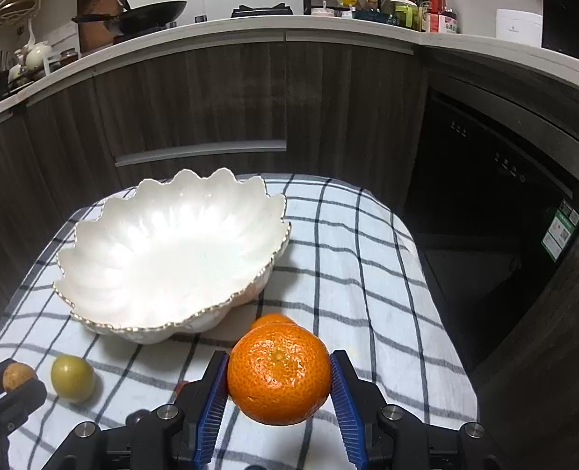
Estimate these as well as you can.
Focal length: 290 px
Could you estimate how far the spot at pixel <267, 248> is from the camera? around 31 cm
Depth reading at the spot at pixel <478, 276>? around 52 cm
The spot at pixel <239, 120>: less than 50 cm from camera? no
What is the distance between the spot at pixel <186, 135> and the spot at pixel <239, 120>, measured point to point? around 17 cm
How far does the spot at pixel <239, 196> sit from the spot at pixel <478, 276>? around 50 cm
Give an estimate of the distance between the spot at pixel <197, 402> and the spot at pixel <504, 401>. around 55 cm
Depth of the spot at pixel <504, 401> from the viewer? around 34 cm
